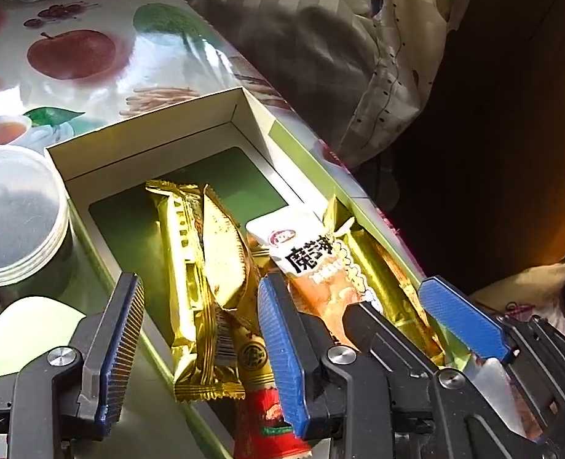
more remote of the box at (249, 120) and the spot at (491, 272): spot at (491, 272)
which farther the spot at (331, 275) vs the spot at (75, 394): spot at (331, 275)
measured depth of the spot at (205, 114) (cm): 25.3
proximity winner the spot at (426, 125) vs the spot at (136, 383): spot at (136, 383)
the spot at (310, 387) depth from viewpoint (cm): 7.8
